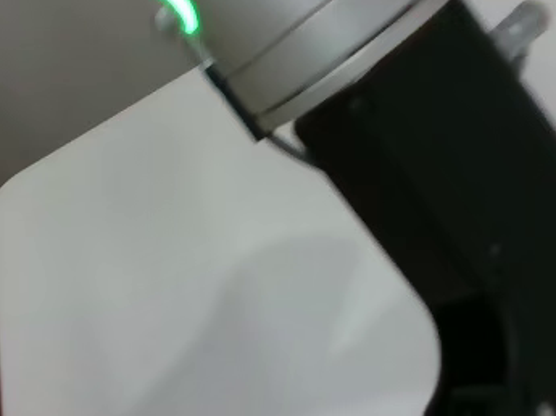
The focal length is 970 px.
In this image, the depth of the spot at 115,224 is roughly 24.7 in.
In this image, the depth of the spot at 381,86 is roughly 8.3 in.
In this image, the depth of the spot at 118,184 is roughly 26.0 in.
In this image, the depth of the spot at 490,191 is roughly 8.7 in.
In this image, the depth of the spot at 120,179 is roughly 26.2 in.
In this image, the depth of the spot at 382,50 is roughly 8.3 in.
